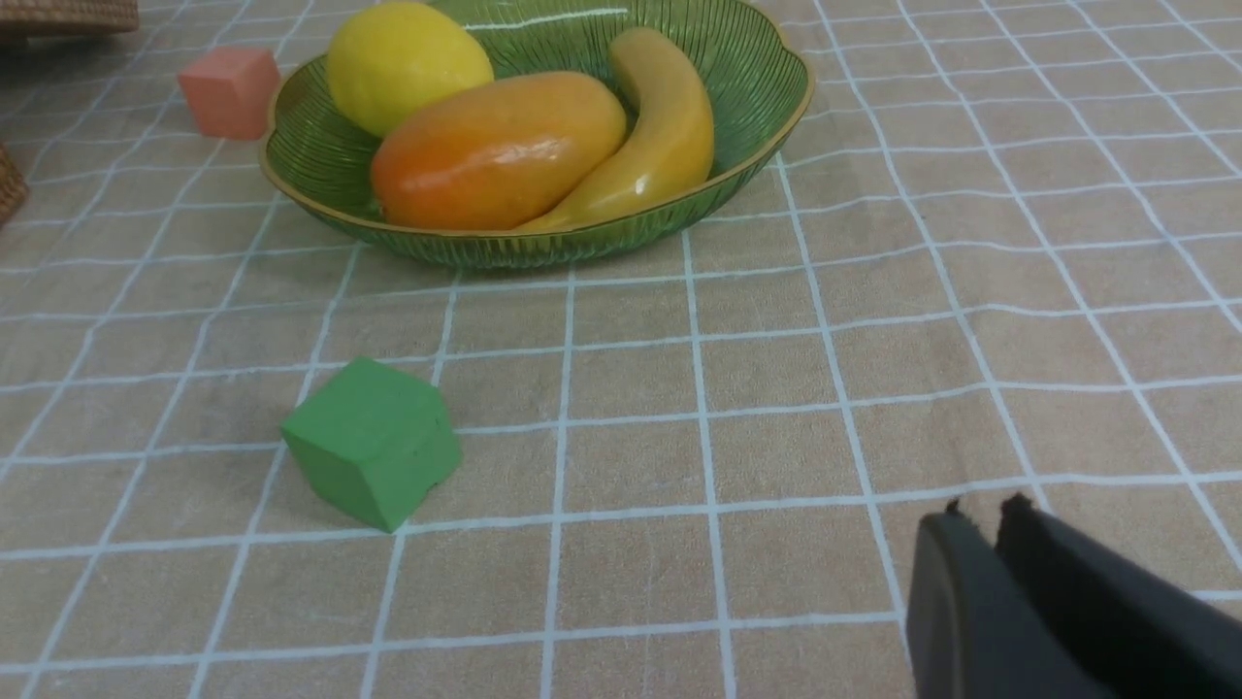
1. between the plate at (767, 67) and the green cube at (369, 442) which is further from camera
Farther: the plate
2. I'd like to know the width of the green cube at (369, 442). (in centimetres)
Just about 5.1 centimetres.
